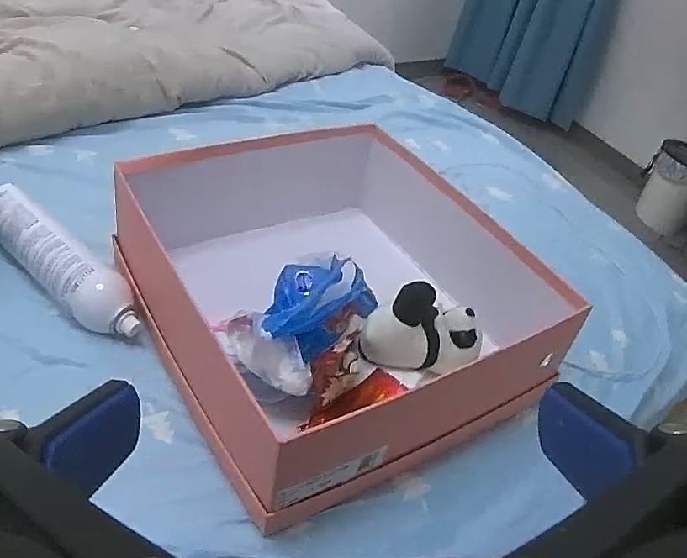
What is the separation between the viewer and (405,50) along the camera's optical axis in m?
2.45

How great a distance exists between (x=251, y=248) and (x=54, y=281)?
224 mm

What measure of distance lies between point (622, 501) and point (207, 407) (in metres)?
0.42

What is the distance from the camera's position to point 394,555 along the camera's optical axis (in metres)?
0.44

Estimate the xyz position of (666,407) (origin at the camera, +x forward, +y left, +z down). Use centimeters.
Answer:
(68.0, -38.9, 16.1)

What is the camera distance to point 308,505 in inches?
17.03

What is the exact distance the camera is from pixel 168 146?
794 millimetres

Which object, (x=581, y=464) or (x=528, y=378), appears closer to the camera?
(x=581, y=464)

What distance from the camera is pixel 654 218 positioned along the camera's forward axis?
2058 mm

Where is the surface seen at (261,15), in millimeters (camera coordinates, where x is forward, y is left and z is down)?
(1125, 157, -503)

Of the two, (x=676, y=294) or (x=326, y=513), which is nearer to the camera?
(x=326, y=513)

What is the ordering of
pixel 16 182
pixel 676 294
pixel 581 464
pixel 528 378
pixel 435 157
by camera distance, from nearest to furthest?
pixel 581 464 → pixel 528 378 → pixel 16 182 → pixel 676 294 → pixel 435 157

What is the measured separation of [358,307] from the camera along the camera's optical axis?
54.6 cm

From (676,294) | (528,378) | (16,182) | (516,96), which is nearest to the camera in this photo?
(528,378)

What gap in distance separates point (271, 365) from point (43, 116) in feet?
1.59

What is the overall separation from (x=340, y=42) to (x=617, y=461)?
1129 mm

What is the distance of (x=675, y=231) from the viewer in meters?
2.06

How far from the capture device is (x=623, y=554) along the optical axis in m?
0.07

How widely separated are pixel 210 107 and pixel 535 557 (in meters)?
0.90

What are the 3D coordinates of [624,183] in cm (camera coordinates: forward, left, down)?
(228.5, -110.6, -36.4)

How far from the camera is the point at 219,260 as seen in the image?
65.7cm

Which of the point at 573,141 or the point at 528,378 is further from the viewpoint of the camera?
the point at 573,141

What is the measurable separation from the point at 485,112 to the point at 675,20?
0.87 m
